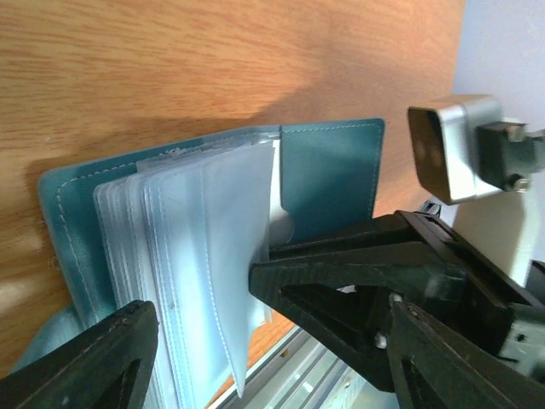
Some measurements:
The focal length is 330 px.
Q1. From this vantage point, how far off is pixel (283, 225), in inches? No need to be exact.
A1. That's 7 in.

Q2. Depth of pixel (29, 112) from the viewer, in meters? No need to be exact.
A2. Roughly 0.08 m from the viewpoint.

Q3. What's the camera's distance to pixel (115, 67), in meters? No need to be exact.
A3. About 0.10 m from the camera.

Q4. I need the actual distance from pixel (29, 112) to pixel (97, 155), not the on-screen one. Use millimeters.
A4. approx 20 mm

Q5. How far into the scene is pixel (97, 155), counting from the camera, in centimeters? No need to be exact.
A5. I'd say 10 cm.

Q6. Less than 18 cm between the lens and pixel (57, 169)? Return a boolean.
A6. true

